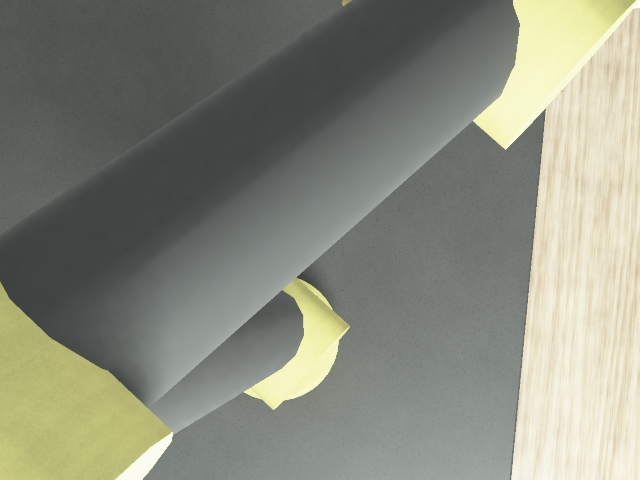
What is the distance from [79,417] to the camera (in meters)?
0.290

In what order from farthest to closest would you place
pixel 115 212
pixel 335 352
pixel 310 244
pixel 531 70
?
pixel 335 352, pixel 531 70, pixel 310 244, pixel 115 212

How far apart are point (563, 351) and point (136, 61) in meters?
0.940

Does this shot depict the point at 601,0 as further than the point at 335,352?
No

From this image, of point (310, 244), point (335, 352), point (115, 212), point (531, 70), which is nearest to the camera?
point (115, 212)

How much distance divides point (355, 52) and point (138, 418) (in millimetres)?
168

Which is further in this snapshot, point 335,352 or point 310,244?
point 335,352

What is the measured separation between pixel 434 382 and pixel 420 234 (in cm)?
14.3

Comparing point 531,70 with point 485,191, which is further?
point 485,191

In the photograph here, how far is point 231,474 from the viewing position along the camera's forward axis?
108.9 cm

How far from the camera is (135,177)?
13.86 inches

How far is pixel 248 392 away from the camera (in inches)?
42.03

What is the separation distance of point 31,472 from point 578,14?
29.8cm

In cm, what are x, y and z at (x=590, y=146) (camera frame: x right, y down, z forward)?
(43.5, -15.0, 185.3)

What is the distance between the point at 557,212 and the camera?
72.37 inches

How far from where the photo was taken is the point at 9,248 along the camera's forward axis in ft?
1.068

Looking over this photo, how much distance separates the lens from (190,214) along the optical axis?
13.65 inches

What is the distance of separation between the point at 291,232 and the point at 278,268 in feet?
0.041

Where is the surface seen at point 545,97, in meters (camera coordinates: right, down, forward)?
(0.092, -0.058, 0.471)

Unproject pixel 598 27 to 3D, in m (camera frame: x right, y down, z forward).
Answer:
(0.113, -0.086, 0.466)

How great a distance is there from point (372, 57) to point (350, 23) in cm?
2.2

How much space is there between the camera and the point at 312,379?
1066 mm

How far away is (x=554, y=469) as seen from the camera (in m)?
1.783
